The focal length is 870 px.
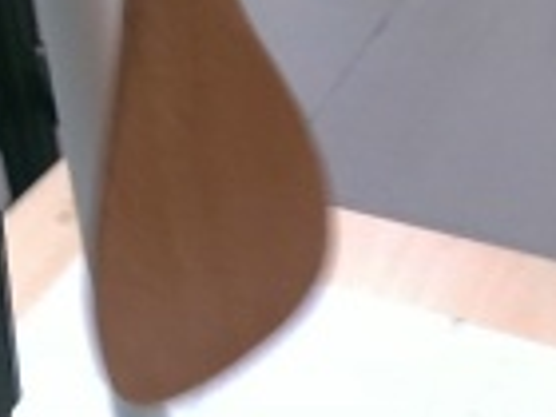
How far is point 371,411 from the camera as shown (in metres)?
0.488

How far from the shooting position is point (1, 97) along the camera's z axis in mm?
1403

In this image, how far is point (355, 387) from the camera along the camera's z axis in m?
0.501

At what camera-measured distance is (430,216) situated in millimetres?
1616

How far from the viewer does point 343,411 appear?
48.9 cm

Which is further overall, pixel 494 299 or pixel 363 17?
pixel 363 17

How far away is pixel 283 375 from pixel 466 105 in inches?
59.51

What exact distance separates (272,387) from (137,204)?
1.042 ft

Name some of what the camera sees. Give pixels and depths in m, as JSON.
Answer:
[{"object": "spatula", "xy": [208, 137], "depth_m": 0.200}]

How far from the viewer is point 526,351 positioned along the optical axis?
52.4 cm

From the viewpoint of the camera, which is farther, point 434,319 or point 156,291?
point 434,319

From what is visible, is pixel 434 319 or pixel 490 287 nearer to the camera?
pixel 434 319

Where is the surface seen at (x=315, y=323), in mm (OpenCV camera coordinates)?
(24, 72, 541)

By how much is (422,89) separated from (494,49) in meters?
0.273

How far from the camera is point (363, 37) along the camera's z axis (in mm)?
2170

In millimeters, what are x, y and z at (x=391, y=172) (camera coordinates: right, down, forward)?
(226, -71, 1723)

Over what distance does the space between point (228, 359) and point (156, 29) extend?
0.361ft

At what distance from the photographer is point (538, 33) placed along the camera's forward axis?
2.180 metres
